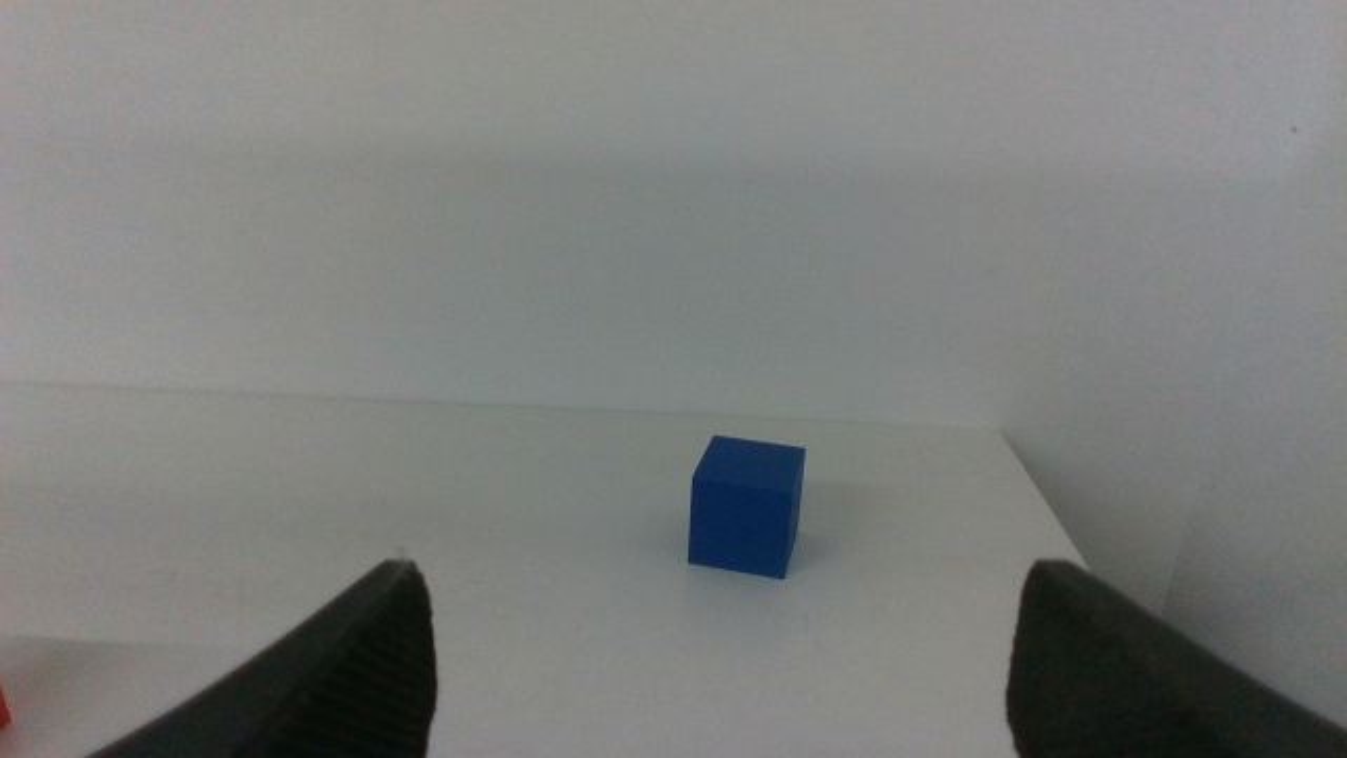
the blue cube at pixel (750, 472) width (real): 5 cm.
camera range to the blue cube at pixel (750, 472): 47 cm.
